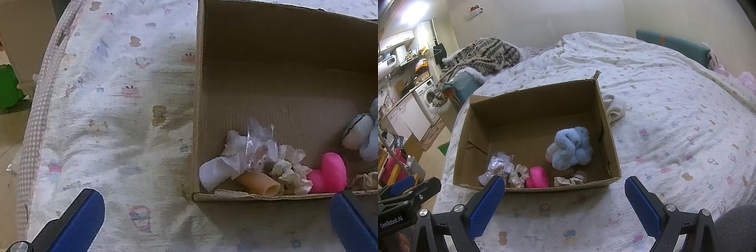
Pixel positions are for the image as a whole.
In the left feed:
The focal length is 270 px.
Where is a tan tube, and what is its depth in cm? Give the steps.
Location: (260, 183)
Opposite edges: (236, 178), (283, 189)
Size in pixels = √((283 - 236)² + (189 - 178)²) = 48 px
Real size ≈ 4.9 cm
Distance from the camera = focal length × real size / size in pixels = 270 × 4.9 / 48 = 27.6 cm
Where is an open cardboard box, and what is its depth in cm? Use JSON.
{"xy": [308, 32], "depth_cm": 28.6}
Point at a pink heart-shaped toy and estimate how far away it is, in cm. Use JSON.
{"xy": [330, 173], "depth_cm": 25.9}
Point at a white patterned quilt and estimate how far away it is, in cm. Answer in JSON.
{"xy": [154, 85], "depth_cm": 35.5}
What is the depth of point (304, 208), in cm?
26.1
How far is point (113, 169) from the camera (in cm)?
27.2
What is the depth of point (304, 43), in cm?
30.5
